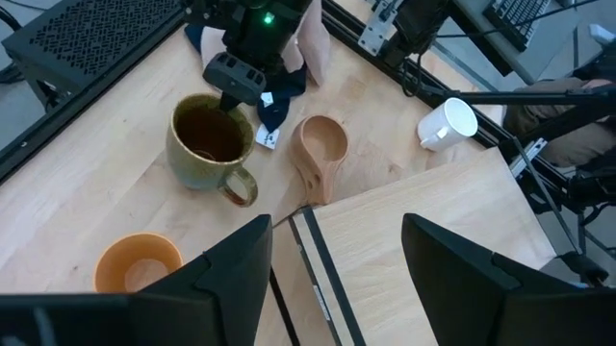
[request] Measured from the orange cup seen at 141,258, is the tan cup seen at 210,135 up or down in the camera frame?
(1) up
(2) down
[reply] 1
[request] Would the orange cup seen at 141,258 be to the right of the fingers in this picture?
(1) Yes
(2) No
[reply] 2
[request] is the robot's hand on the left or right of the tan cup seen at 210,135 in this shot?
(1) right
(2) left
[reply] 1
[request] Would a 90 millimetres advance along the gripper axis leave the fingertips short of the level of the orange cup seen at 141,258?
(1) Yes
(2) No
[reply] 1
